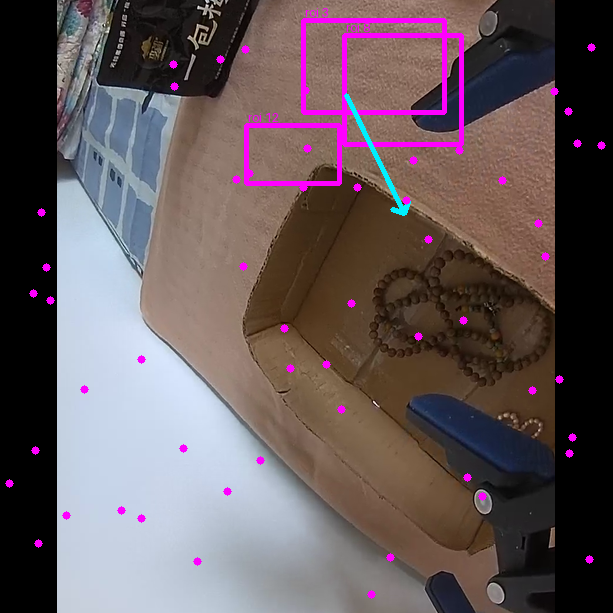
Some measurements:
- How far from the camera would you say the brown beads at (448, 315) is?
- 9.2 in.
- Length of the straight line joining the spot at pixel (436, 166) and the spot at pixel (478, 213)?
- 1.8 in.
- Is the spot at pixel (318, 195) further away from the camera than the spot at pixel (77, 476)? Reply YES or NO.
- NO.
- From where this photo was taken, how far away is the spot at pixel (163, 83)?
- 11.8 in.
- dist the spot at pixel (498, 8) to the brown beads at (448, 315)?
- 8.0 in.
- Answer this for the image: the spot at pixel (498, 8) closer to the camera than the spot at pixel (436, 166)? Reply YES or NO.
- YES.
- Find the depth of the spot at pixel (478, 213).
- 8.5 in.
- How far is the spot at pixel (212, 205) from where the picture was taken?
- 15.6 in.
